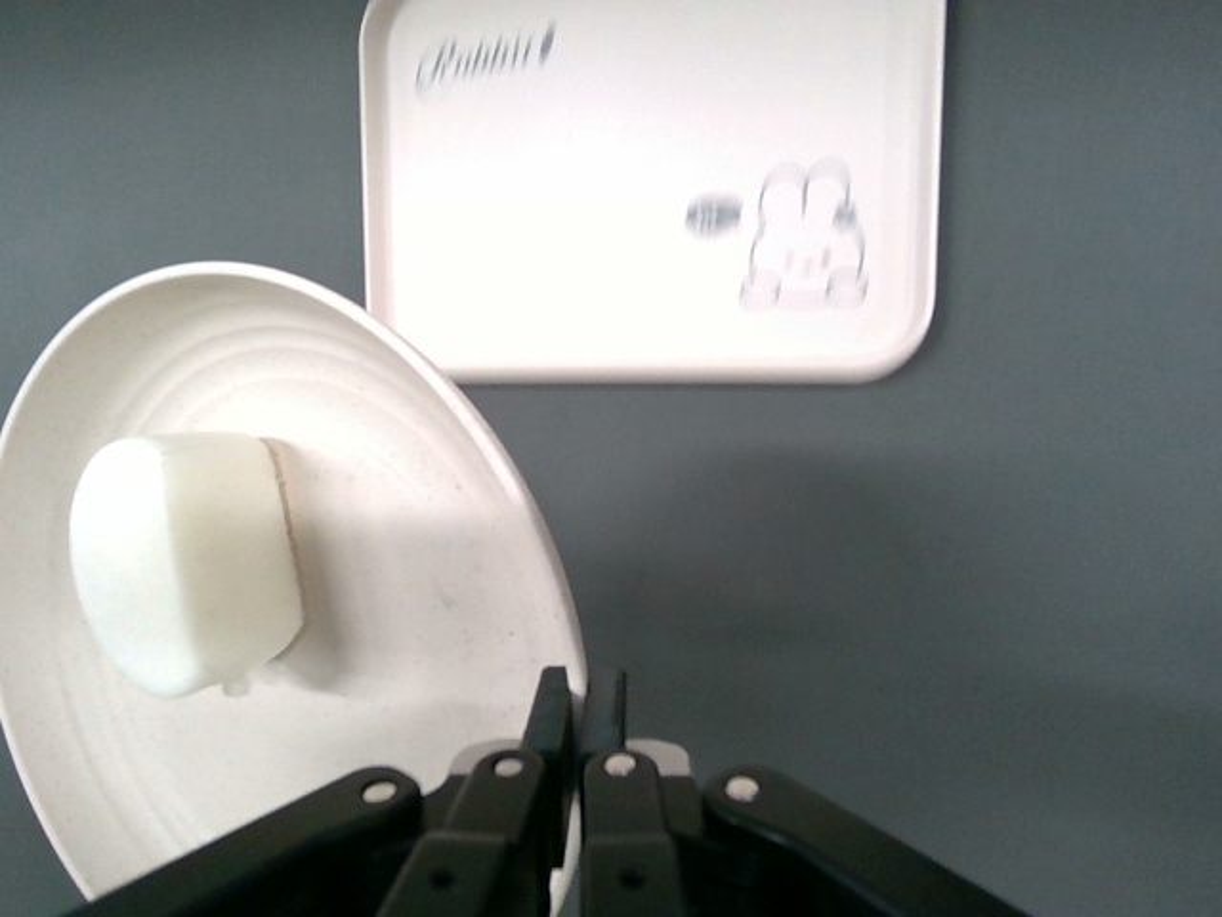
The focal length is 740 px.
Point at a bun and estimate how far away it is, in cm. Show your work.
Pixel: (186, 556)
Edge pixels: (159, 437), (207, 688)
Apparent size = √((207 - 159)² + (688 - 437)²) = 256 px
Physical size ≈ 5.5 cm
Distance from the camera = focal length × physical size / apparent size = 740 × 5.5 / 256 = 15.9 cm
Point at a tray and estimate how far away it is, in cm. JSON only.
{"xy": [650, 172], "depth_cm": 36.9}
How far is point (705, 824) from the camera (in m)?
0.110
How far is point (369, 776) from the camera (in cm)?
11.5
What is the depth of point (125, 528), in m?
0.151
